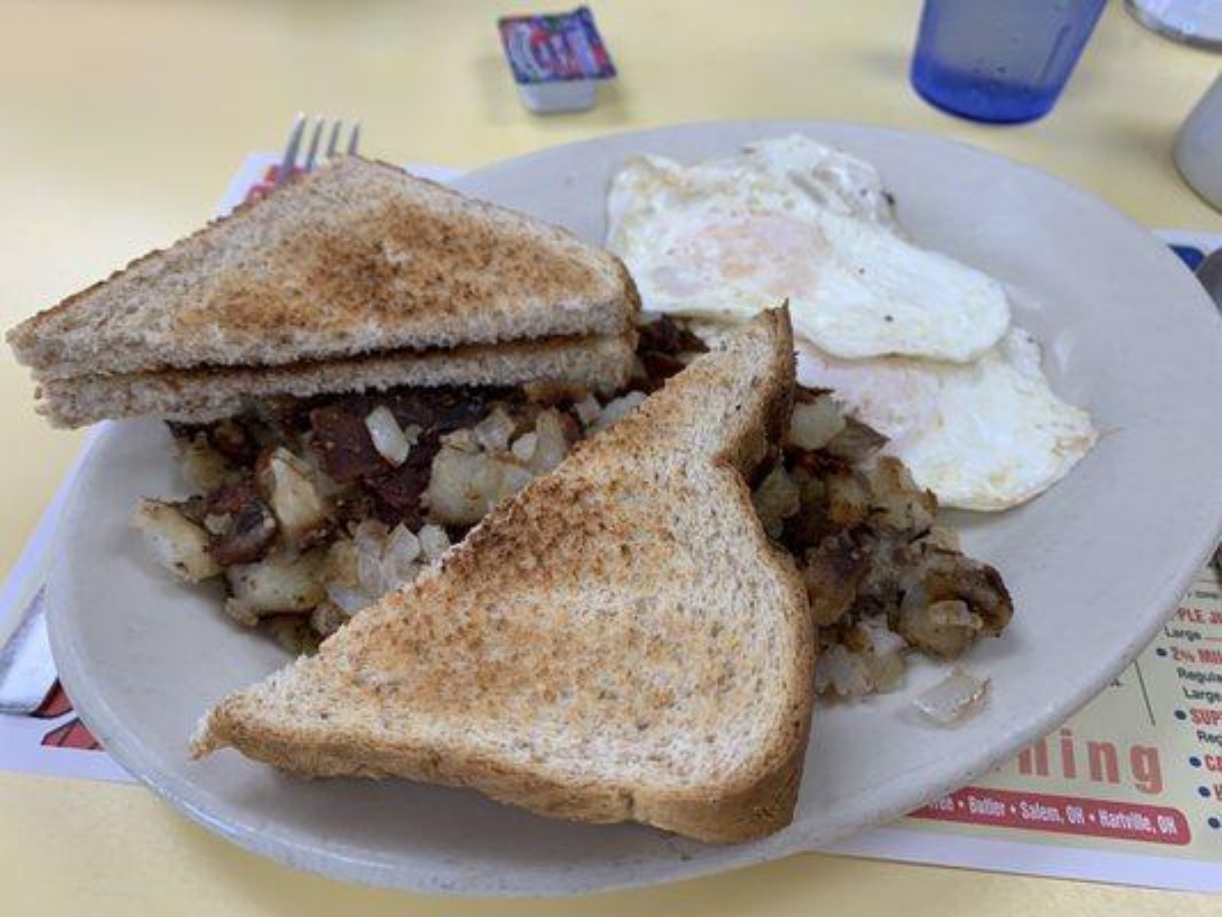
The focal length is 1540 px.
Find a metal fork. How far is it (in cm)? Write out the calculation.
Position in the image: (315, 145)
Opposite edges: (276, 170), (358, 122)
Span in the image = √((358 - 276)² + (170 - 122)²) = 95 px
Real span ≈ 2.7 cm
Depth = focal length · real span / span in the image = 1540 · 2.7 / 95 = 43.8 cm
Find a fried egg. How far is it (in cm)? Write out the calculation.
Position in the image: (796, 255)
Opposite edges: (613, 191), (1007, 319)
Span in the image = √((1007 - 613)² + (319 - 191)²) = 414 px
Real span ≈ 10.6 cm
Depth = focal length · real span / span in the image = 1540 · 10.6 / 414 = 39.4 cm
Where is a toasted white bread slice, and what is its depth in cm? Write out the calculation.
Position in the image: (335, 285)
Opposite edges: (10, 335), (615, 257)
Span in the image = √((615 - 10)² + (335 - 257)²) = 610 px
Real span ≈ 13.9 cm
Depth = focal length · real span / span in the image = 1540 · 13.9 / 610 = 35.1 cm
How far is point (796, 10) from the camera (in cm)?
52.9
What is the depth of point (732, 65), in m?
0.504
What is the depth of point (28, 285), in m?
0.420
